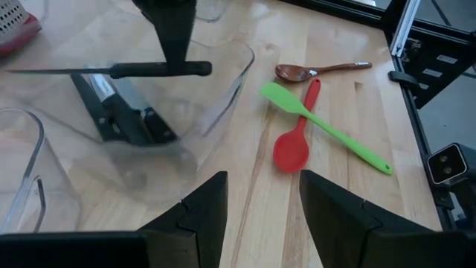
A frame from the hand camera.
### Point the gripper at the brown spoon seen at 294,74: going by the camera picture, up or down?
Up, toward the brown spoon seen at 294,74.

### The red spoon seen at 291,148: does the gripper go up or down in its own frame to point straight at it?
You'd move down.

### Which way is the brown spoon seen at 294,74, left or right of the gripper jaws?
Right, that's it.

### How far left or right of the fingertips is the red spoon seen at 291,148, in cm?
Just about 5.0 centimeters to the right.

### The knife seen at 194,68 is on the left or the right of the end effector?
Left for the knife seen at 194,68.

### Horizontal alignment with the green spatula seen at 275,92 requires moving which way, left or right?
Going by the photo, right.

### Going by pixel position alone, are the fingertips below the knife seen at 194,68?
Yes.

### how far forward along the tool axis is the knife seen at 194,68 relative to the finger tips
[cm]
14.3 centimeters more.

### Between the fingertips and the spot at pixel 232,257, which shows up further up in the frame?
The fingertips are further up in the frame.

